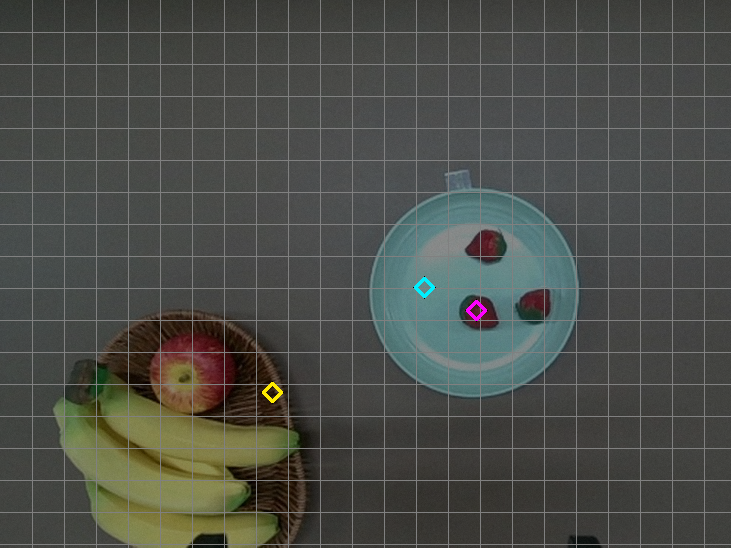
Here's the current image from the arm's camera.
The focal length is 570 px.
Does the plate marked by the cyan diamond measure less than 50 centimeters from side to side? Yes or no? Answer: Yes.
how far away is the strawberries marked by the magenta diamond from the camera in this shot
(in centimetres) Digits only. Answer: 53.3
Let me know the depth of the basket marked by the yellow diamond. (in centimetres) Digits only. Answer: 56.0
